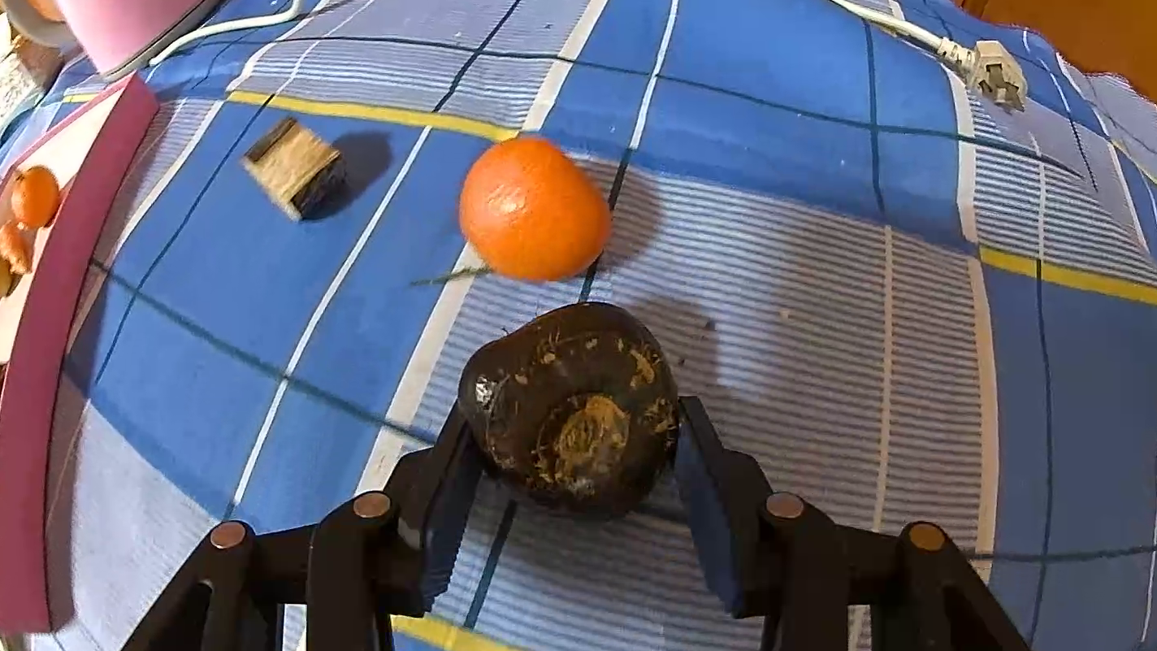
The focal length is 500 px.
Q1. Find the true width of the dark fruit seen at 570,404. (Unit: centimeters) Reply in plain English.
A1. From the image, the width of the dark fruit seen at 570,404 is estimated at 4 cm.

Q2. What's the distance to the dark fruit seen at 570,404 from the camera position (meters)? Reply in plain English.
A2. The distance from the camera to the dark fruit seen at 570,404 is 0.09 m.

